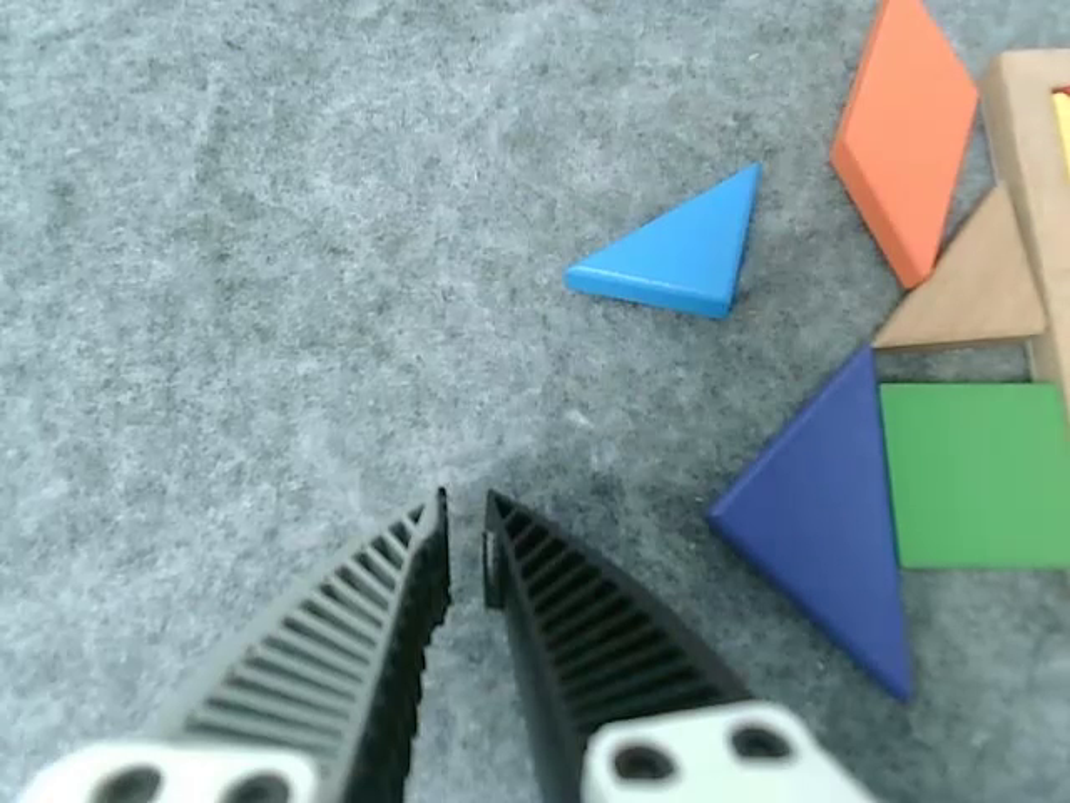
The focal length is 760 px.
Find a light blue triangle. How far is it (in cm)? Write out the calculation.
Location: (671, 258)
Endpoints: (658, 216), (715, 316)
Apparent size = sqrt((715 - 658)^2 + (316 - 216)^2) = 115 px
True size: about 2.3 cm
Depth = focal length * true size / apparent size = 760 * 2.3 / 115 = 15.2 cm
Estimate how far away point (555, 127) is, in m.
0.160
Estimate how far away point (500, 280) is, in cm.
15.4
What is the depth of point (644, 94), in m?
0.161
